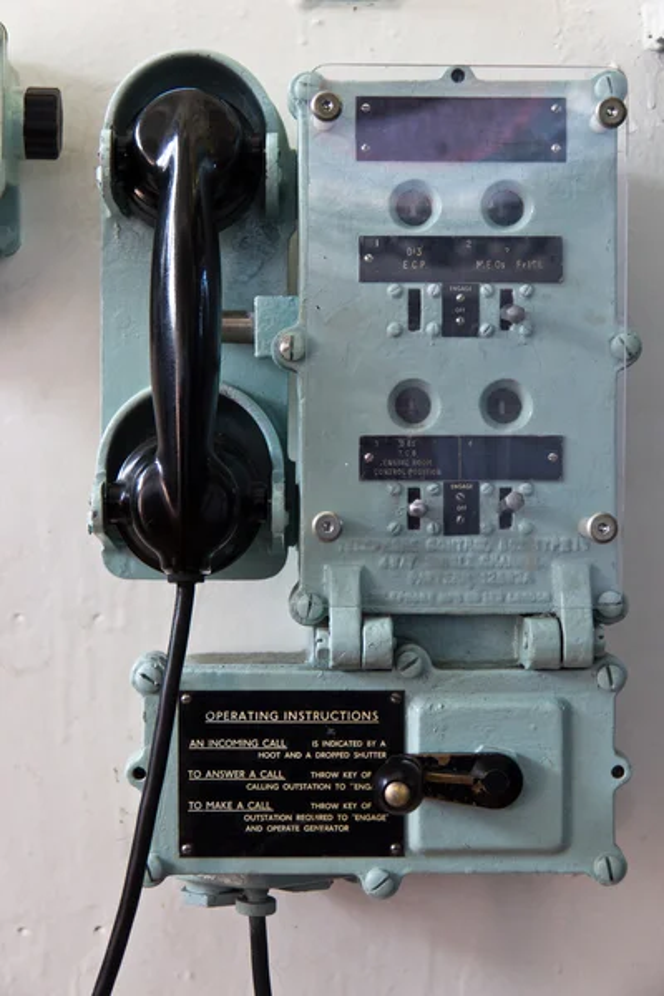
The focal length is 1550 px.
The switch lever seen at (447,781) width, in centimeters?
About 2.1 cm.
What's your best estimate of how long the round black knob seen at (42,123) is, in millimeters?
Looks like 36 mm.
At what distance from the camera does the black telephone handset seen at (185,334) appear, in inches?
It's roughly 27.5 in from the lens.
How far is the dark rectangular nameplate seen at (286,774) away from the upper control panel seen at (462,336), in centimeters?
~21.9 cm
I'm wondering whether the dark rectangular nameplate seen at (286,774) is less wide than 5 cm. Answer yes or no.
No
